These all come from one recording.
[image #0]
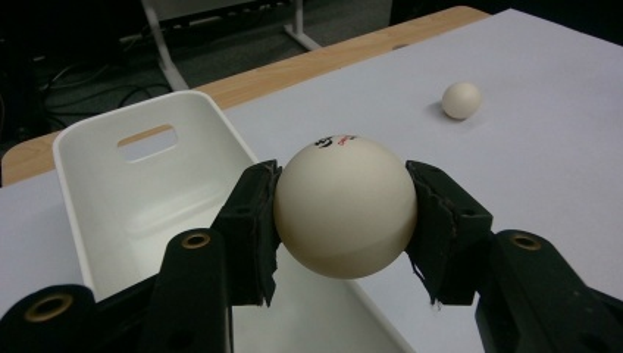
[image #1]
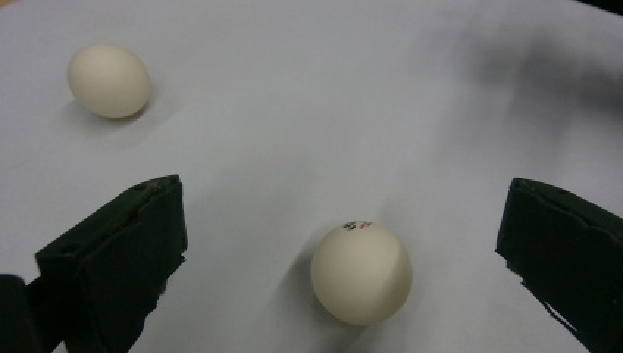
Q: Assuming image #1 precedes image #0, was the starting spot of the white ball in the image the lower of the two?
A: yes
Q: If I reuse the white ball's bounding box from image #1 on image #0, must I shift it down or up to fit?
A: up
